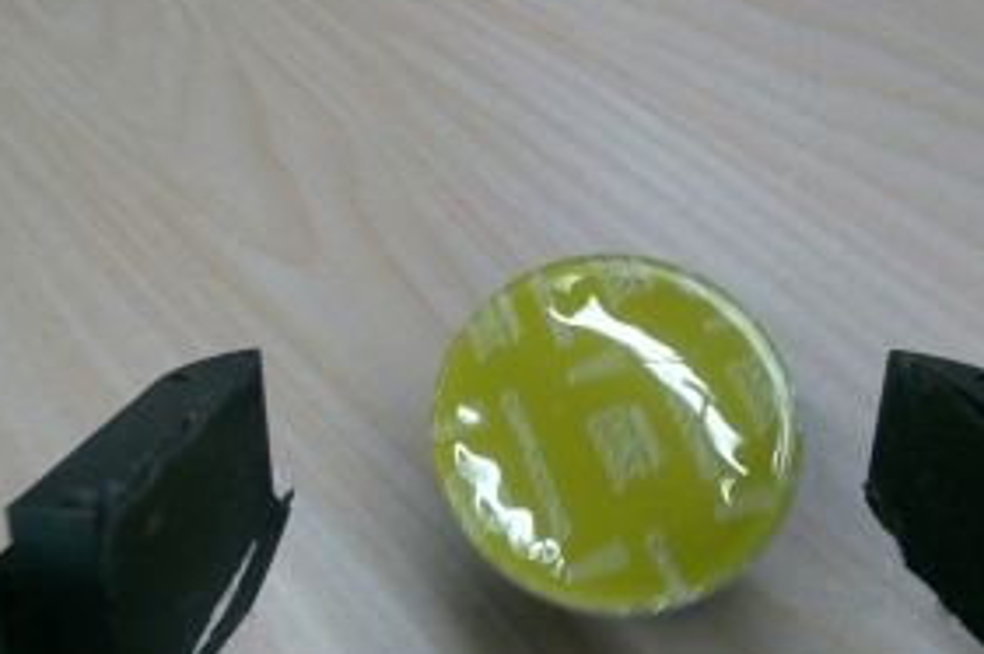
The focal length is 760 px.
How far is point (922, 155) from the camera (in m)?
0.163
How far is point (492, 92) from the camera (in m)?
0.185
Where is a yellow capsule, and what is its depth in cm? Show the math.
Location: (621, 428)
Edges: (490, 559), (740, 309)
Apparent size = sqrt((740 - 490)**2 + (559 - 309)**2) = 354 px
Physical size ~ 5.2 cm
Distance from the camera = focal length * physical size / apparent size = 760 * 5.2 / 354 = 11.2 cm
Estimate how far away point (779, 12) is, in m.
0.184
